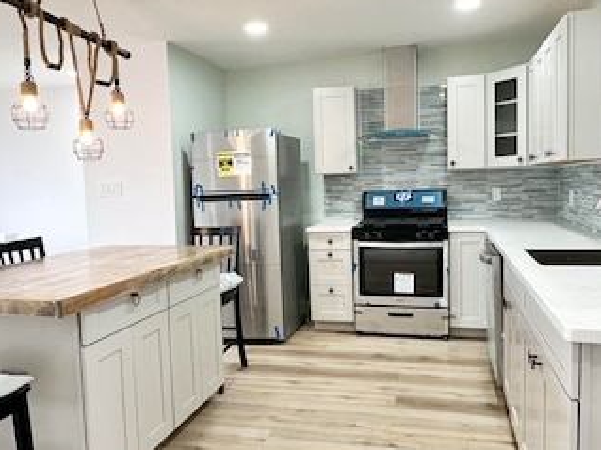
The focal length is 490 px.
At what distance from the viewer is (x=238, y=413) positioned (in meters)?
2.77

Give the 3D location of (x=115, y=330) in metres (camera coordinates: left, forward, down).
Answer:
(0.73, 1.95, 0.42)

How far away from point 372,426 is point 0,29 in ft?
11.9

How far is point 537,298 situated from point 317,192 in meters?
3.30

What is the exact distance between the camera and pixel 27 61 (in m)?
2.07

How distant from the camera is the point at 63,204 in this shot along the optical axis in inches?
220

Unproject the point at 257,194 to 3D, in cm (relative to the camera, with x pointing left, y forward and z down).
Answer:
(34, 392, -24)

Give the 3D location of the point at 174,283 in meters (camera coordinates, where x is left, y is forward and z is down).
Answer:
(0.62, 2.42, 0.29)

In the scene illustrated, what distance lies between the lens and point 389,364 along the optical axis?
3416mm

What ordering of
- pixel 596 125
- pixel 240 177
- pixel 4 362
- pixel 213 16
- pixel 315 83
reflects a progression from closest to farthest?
pixel 4 362, pixel 596 125, pixel 213 16, pixel 240 177, pixel 315 83

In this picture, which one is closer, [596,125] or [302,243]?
[596,125]

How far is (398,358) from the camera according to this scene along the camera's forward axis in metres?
3.51

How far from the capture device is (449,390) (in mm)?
2966

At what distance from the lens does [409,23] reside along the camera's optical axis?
143 inches

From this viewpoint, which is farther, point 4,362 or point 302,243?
point 302,243

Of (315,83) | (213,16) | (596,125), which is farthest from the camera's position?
(315,83)

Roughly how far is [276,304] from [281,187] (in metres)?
0.94

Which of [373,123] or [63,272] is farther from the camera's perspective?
[373,123]

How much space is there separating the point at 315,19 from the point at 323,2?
333 mm

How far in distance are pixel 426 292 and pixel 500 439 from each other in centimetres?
154

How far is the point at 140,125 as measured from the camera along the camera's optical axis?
3.93 metres

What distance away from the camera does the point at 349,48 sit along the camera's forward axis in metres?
4.27

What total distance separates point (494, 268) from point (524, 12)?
192cm
